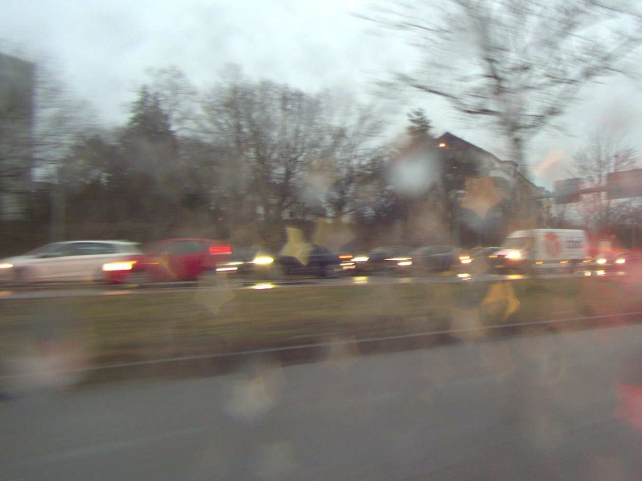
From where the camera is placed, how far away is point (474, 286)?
1363cm

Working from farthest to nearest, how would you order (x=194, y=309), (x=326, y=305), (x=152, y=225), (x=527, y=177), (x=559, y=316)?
(x=152, y=225)
(x=527, y=177)
(x=326, y=305)
(x=194, y=309)
(x=559, y=316)

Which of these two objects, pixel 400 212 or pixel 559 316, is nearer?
pixel 559 316

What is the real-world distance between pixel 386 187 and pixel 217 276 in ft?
83.2

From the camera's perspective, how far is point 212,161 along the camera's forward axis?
32.7 metres

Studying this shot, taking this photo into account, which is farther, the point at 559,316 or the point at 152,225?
the point at 152,225

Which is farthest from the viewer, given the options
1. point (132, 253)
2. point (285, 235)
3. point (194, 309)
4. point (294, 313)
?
point (285, 235)

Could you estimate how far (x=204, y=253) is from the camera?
1667 cm

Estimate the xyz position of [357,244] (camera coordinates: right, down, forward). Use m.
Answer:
(3.11, 0.31, 39.57)

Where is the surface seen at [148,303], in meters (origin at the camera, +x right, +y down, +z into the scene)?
(-3.49, 1.24, 10.35)

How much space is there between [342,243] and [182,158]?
13081 millimetres

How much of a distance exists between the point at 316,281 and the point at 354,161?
2580 centimetres

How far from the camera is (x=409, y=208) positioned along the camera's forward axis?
1881 inches

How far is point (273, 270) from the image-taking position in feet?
69.6

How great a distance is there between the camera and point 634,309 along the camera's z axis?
552cm

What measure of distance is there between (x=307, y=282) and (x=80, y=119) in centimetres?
2219

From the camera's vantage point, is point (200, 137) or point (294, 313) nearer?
point (294, 313)

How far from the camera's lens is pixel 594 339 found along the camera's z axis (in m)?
5.96

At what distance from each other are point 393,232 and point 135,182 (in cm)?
2112

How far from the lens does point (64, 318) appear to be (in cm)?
900

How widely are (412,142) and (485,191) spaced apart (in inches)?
384

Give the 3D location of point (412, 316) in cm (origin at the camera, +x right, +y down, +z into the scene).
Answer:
(155, 124, 795)

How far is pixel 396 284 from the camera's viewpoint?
1349 cm
